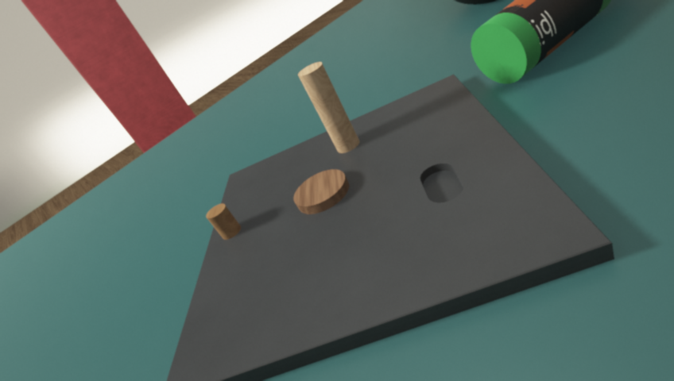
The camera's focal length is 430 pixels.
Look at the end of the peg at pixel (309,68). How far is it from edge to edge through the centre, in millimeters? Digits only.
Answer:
18
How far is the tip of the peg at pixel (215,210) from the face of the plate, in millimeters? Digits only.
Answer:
20
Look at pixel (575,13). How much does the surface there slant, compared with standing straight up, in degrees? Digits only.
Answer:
2
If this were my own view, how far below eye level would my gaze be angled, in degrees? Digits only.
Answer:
30
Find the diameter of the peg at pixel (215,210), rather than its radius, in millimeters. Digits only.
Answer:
14
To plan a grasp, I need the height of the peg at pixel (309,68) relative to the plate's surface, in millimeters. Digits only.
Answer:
63
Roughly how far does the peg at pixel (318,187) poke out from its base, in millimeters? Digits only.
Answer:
7
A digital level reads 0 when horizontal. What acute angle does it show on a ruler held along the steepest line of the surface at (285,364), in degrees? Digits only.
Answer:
90
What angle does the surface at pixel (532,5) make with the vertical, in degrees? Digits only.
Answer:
60
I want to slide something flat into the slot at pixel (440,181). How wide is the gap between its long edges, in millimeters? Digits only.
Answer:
19
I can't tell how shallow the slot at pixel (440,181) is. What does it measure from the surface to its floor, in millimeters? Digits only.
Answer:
5
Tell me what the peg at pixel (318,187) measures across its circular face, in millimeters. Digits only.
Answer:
36
